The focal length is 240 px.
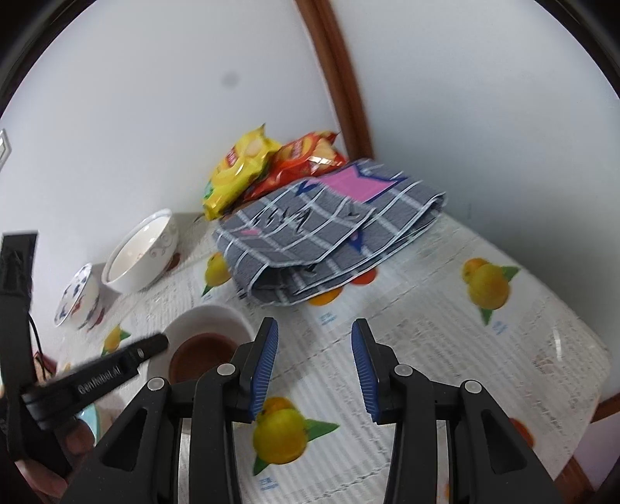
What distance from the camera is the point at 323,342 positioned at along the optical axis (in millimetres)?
215

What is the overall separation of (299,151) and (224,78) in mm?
243

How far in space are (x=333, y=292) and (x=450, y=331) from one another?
0.413ft

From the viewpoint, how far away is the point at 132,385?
22.5cm

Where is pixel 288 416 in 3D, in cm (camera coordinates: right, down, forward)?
(-2.2, 13.0, 17.4)

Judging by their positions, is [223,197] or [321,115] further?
[321,115]

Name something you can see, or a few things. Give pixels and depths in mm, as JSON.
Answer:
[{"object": "brown bowl", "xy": [202, 351], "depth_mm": 186}, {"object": "white bowl", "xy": [211, 314], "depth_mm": 204}]

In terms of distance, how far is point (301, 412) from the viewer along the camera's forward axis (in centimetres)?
17.4

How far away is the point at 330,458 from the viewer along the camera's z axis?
14.1 centimetres

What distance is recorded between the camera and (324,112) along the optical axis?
0.49 m

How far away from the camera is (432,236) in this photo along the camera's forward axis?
26.1 centimetres

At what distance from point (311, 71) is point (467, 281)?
0.53 meters

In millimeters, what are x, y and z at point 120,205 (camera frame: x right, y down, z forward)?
(-429, -130, 386)

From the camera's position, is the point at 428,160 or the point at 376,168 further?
the point at 428,160

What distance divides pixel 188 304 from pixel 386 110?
0.51m

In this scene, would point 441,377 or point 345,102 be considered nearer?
point 441,377

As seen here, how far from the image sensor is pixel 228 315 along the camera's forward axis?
197 mm

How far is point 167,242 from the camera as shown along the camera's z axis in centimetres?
34.5
